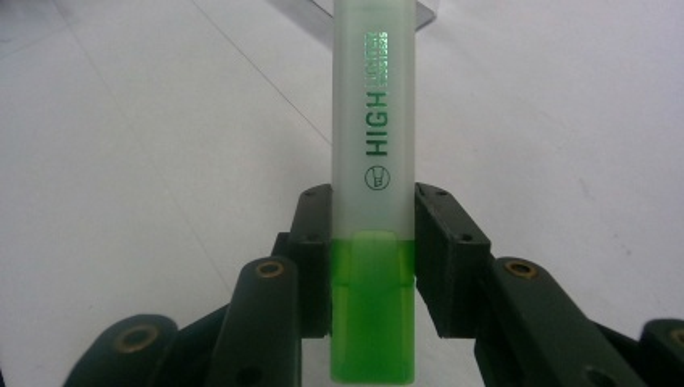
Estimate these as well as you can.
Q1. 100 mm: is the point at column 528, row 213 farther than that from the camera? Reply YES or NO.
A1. YES

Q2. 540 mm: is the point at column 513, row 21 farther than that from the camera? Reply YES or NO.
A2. NO

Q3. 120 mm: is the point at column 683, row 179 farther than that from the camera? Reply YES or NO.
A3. YES

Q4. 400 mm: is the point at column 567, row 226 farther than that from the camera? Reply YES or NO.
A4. NO

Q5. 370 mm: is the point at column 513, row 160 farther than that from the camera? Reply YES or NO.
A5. NO

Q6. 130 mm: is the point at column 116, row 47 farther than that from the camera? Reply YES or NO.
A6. YES

